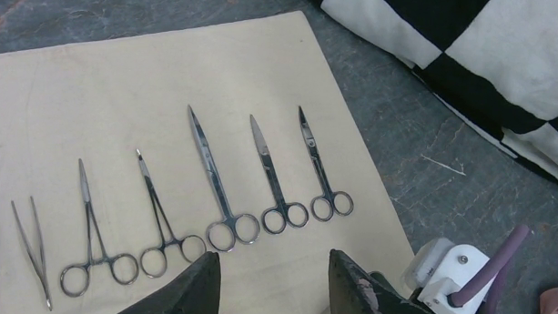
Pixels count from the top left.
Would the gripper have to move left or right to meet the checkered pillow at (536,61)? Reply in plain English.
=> Right, as far as I can tell.
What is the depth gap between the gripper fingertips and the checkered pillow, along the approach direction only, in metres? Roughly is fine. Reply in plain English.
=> I'd say 0.29 m.
